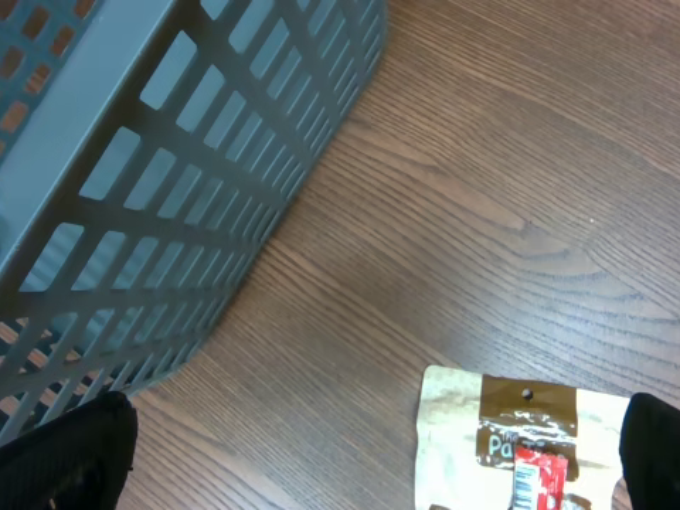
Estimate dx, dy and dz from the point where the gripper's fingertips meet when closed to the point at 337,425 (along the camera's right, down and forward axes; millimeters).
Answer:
(-7, 103, 274)

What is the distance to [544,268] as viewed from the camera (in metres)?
0.349

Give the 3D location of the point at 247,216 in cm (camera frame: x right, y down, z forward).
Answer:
(-5.8, -2.5, 29.5)

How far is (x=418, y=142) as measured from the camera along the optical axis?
379 mm

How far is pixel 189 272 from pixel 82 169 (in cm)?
12.9

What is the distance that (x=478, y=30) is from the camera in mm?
380

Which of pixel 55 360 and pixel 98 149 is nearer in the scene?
pixel 98 149

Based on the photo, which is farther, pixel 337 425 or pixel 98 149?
pixel 337 425

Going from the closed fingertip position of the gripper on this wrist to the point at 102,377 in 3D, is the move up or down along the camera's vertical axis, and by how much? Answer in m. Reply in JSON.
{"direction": "down", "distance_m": 0.027}

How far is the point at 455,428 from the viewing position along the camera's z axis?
0.332 meters

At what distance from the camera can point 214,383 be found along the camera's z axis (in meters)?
0.393

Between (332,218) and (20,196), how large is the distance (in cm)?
26.5

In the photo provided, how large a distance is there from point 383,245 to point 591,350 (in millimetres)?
180

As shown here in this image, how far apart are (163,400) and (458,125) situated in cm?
33.9

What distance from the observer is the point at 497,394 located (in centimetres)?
34.0

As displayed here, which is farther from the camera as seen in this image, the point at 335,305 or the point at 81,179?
the point at 335,305

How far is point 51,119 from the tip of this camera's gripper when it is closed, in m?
0.120

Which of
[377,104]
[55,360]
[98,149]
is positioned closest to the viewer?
[98,149]

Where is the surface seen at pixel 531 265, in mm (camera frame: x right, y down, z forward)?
(151, 8, 352)

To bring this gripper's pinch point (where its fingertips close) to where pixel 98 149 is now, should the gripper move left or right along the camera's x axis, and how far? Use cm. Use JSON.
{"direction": "left", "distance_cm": 7.7}

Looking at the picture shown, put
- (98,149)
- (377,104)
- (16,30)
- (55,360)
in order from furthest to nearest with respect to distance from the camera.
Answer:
1. (377,104)
2. (16,30)
3. (55,360)
4. (98,149)

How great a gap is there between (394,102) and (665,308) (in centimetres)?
26.8

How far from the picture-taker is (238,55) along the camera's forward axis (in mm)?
185

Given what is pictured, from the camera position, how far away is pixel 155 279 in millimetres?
231

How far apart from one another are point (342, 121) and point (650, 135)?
24.5 cm

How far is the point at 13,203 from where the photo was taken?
0.442 feet

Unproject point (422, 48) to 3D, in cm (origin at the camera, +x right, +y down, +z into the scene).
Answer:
(7.1, -17.6, 38.7)
